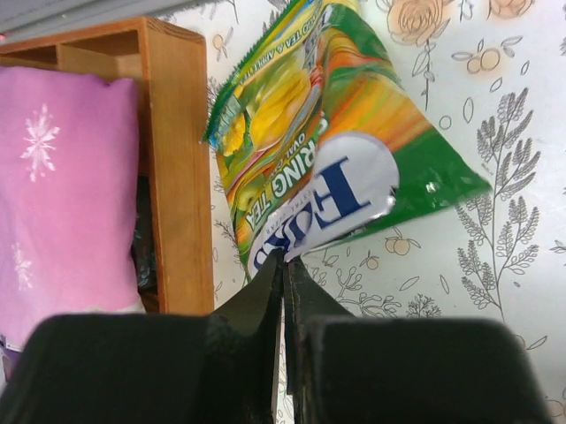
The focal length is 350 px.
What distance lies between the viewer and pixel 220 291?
10.56 inches

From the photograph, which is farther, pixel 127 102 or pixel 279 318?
pixel 127 102

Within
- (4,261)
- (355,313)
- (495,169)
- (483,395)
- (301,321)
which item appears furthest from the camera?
(4,261)

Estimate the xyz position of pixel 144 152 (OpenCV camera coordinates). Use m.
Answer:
(-0.085, -0.038, 0.207)

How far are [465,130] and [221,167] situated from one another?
0.14 m

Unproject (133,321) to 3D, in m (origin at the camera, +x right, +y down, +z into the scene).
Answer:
(-0.015, 0.010, 0.034)

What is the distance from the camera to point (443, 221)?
0.18 meters

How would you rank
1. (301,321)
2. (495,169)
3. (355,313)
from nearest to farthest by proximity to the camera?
1. (301,321)
2. (495,169)
3. (355,313)

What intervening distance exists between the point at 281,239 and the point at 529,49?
5.38 inches

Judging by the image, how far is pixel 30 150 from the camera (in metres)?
0.20

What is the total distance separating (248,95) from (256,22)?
4.9 centimetres

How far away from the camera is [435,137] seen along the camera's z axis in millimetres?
107

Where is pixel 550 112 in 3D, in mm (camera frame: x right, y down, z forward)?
(116, -46, 151)

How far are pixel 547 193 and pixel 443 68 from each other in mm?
76

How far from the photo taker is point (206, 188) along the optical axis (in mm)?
247

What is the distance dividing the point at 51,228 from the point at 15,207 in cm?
3.7

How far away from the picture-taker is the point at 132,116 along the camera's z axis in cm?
17.5

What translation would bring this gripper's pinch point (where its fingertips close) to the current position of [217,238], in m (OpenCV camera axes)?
(-0.050, -0.002, 0.109)

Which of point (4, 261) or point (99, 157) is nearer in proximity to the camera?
point (99, 157)

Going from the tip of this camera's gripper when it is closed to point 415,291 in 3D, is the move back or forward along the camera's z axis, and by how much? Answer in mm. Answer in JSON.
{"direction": "forward", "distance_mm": 45}

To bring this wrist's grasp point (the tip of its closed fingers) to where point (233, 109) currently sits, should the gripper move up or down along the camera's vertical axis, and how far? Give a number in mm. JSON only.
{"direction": "up", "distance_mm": 82}

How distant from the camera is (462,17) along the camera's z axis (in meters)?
0.16

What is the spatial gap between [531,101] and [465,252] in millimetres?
77

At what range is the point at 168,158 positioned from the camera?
0.21 m

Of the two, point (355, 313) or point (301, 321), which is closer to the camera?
point (301, 321)

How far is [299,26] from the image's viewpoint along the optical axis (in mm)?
181

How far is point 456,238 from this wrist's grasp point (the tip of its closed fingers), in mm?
94
